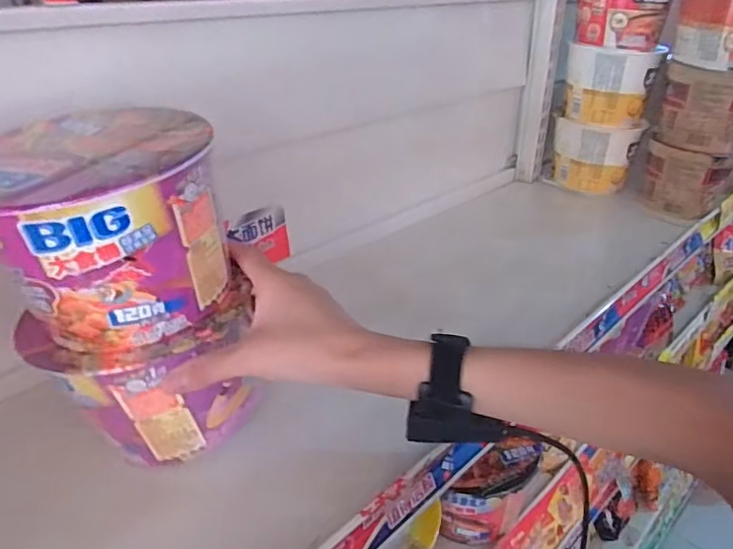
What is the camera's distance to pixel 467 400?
34.0cm

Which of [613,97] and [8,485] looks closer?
[8,485]

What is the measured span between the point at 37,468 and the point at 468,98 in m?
0.625

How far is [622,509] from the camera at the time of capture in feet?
3.689

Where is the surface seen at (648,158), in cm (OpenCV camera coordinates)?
(42.2, -17.4, 78.0)

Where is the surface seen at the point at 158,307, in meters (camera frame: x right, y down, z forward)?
(-0.122, 0.020, 0.352)

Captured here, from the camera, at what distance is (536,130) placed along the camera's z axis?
84.8 centimetres

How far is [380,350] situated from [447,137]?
48.8cm

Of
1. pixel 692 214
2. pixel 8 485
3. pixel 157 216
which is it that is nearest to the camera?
pixel 157 216

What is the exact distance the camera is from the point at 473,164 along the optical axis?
0.825 m

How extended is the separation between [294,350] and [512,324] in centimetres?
26.1

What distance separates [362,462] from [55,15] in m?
0.391

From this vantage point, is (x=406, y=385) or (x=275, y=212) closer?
(x=406, y=385)

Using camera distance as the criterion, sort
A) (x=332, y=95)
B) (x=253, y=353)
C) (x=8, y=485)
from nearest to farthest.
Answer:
(x=253, y=353), (x=8, y=485), (x=332, y=95)

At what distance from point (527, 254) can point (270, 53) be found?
0.375m

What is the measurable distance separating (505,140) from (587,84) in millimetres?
147

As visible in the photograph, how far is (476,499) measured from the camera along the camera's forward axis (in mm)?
560

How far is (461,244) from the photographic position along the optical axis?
2.251 ft

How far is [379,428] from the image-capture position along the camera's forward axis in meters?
0.427

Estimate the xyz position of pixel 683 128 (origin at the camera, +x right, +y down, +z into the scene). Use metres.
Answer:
(0.426, -0.197, 0.696)

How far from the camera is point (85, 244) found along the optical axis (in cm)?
31.1

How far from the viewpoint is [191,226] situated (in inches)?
13.53
